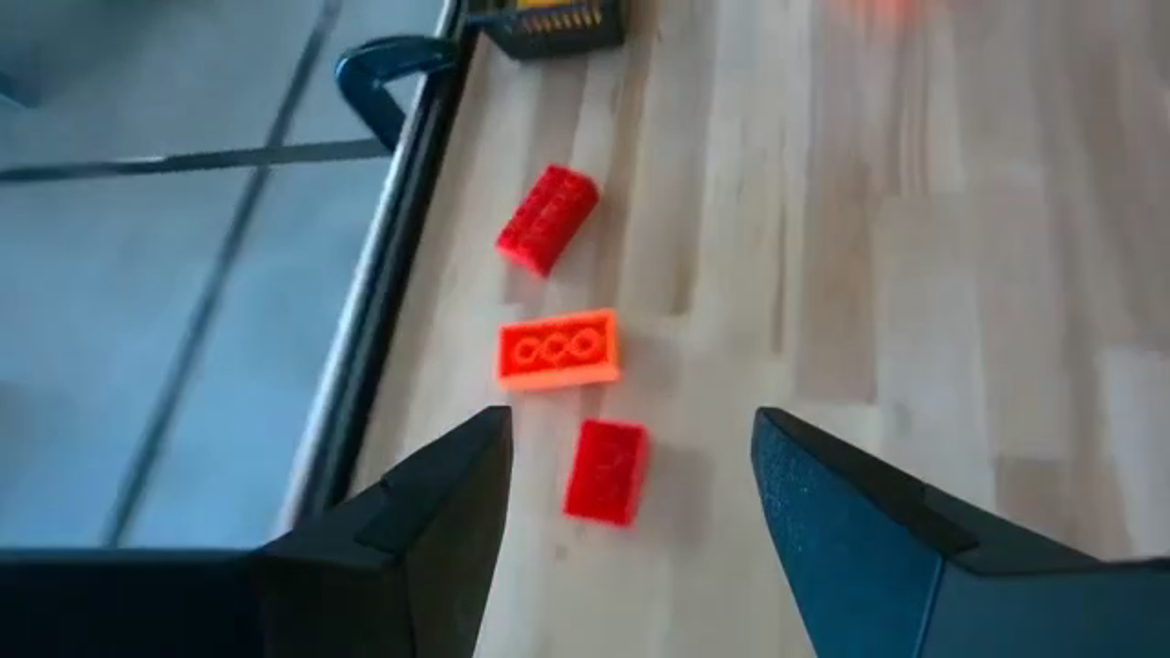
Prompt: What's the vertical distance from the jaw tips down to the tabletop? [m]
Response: 0.185

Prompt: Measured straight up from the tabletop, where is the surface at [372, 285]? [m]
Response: 0.016

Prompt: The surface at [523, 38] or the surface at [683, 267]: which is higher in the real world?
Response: surface at [523, 38]

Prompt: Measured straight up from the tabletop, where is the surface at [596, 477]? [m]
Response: 0.022

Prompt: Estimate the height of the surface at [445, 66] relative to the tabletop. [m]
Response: 0.018

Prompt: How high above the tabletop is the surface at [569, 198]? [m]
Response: 0.018

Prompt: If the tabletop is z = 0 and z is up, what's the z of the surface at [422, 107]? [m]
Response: 0.017

